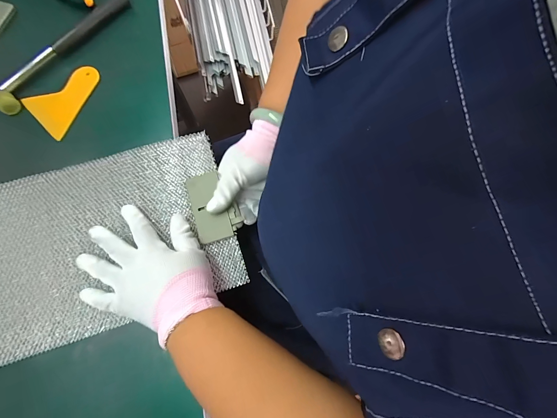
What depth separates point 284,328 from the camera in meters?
0.365

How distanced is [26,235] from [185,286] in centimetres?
22.4

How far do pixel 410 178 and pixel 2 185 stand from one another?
445 mm

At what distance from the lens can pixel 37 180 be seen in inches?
13.18

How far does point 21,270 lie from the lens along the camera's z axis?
315 mm

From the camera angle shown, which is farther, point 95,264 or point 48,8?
point 48,8

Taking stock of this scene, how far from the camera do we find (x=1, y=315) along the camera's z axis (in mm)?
302

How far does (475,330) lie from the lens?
0.366 ft

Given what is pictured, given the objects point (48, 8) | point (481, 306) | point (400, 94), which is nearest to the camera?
point (481, 306)

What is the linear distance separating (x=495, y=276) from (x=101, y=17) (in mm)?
536

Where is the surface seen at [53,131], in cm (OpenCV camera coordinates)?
(-29.6, -10.2, 36.1)

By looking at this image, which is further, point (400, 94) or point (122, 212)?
point (122, 212)

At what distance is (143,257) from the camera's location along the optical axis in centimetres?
29.2

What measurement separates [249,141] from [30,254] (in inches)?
11.33

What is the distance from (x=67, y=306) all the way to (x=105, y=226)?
0.096 metres

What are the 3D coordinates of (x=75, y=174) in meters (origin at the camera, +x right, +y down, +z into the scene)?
(-0.251, -0.042, 0.339)

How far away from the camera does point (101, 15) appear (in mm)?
391

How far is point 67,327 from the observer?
0.299m

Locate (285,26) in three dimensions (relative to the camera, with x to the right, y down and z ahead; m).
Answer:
(0.008, -0.210, 0.316)

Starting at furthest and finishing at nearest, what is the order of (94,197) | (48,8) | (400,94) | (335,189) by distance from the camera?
(48,8) → (94,197) → (335,189) → (400,94)

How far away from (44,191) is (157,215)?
0.141 meters

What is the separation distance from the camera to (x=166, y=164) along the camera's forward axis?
0.350m
